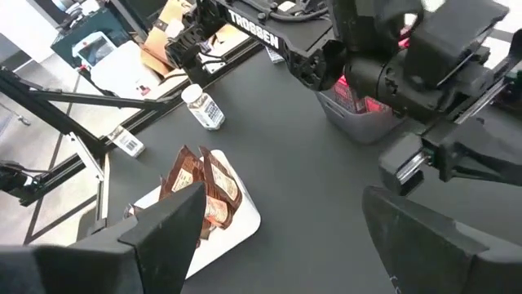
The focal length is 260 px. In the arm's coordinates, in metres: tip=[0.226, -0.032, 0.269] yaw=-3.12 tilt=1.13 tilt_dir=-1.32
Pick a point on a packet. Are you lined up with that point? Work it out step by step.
Packet: pixel (218, 178)
Spot straight below the gripper: below the picture
Offset right in the picture ≈ -0.165 m
Offset up in the picture ≈ 0.161 m
Picture right, in the arm's axes = (cos(yaw), sin(yaw)) = (cos(-3.12), sin(-3.12)) = (-1.000, -0.022)
Picture up, in the arm's axes = (-sin(yaw), cos(yaw)) = (0.022, -1.000)
Move = offset right · picture right + offset up · picture up = -0.165 · (-1.000, -0.022) + 0.161 · (0.022, -1.000) = (0.169, -0.157) m
New position = tip + move = (0.226, -0.032) + (0.169, -0.157) = (0.395, -0.189) m
Length of the move = √(0.169² + (-0.157)²) = 0.231 m
Lined up (within 0.02 m)? 0.231 ≥ 0.02, so no
